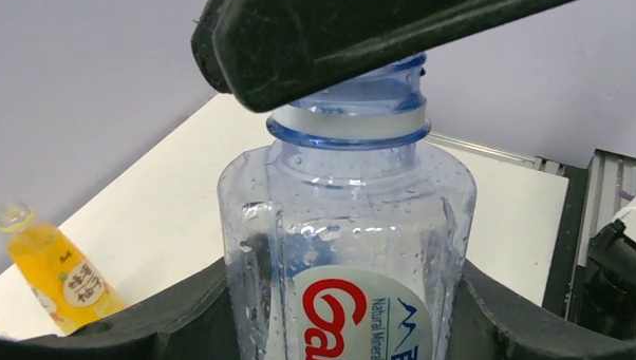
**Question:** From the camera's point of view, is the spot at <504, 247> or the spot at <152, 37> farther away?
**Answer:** spot at <152, 37>

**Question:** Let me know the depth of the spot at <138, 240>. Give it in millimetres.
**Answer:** 709

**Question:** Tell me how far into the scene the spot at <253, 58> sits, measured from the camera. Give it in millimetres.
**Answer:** 65

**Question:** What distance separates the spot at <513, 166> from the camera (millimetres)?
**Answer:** 750

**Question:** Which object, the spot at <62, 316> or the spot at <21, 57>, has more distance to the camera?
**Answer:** spot at <21, 57>

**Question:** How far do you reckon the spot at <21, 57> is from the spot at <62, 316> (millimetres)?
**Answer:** 346

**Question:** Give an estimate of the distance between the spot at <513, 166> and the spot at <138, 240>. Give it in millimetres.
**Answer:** 611

